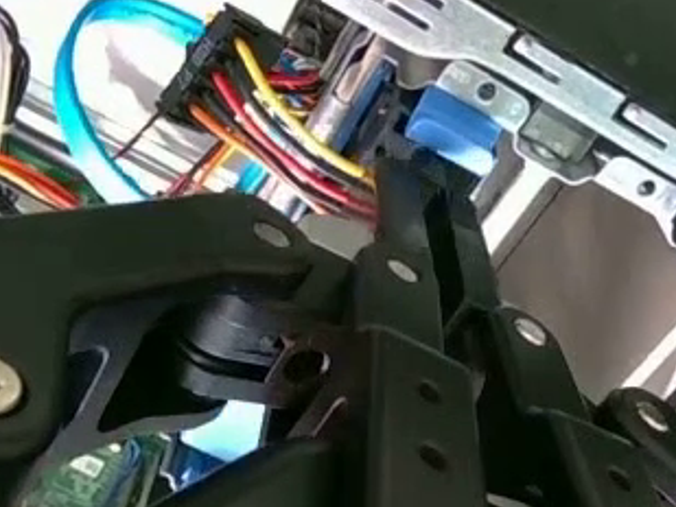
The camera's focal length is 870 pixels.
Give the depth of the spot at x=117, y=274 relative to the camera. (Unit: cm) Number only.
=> 9.4
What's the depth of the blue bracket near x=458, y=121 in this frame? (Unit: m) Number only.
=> 0.157
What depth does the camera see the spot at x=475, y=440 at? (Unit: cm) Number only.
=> 9.0
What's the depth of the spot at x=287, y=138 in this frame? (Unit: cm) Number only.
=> 16.7
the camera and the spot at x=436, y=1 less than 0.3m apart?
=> Yes.
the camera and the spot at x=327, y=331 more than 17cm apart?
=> No.
